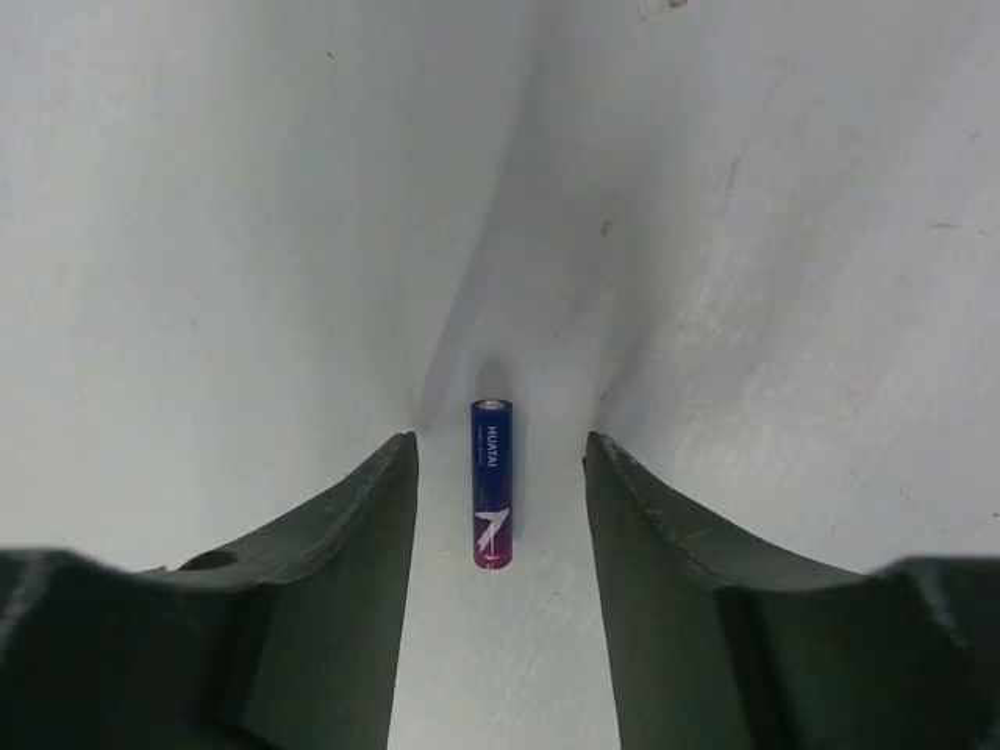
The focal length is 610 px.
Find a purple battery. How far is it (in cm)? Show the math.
Pixel: (491, 414)
Edge pixels: (491, 399), (491, 569)
Size in the image = 569 - 399 = 170 px
Real size ≈ 4.4 cm
Distance = focal length * real size / size in the image = 610 * 4.4 / 170 = 15.8 cm
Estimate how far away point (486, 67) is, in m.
0.131
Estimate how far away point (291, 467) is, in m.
0.164
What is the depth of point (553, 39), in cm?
12.8
